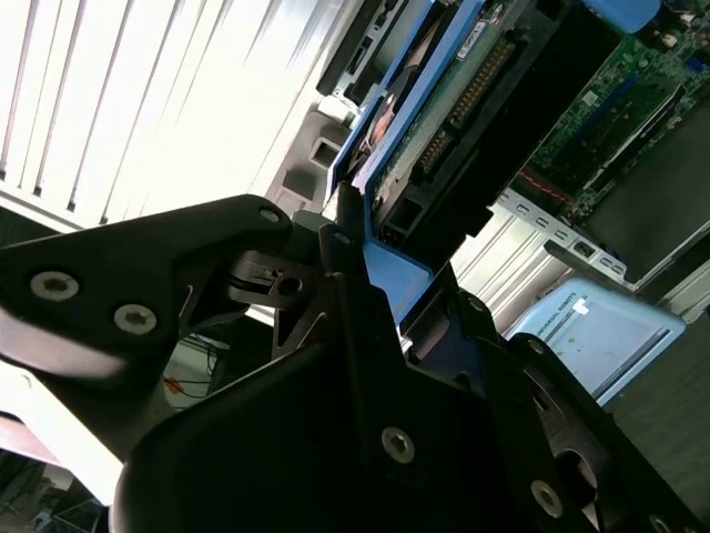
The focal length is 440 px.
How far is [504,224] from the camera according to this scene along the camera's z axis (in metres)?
0.552

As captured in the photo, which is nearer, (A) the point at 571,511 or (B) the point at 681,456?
(A) the point at 571,511

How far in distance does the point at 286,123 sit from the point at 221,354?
1.182 meters

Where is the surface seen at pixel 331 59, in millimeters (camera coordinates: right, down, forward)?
(-15, -137, 294)

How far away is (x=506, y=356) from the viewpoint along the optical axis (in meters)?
0.101

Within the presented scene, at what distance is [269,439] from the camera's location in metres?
0.064

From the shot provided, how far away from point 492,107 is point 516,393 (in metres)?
0.073

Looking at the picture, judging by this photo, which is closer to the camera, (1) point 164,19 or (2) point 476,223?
(2) point 476,223

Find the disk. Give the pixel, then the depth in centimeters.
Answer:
(444,110), 12.6 centimeters

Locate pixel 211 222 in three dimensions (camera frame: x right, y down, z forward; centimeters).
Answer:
(-3.1, -0.9, 9.6)

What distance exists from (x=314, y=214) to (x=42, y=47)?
1.574ft

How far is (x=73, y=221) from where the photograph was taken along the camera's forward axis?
547mm

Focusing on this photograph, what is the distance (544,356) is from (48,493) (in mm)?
2670

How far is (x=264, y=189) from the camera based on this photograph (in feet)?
1.723

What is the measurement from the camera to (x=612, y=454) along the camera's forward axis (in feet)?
0.305

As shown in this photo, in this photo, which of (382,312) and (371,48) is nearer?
(382,312)

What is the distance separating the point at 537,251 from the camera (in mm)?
574

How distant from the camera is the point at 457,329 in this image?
0.382 ft
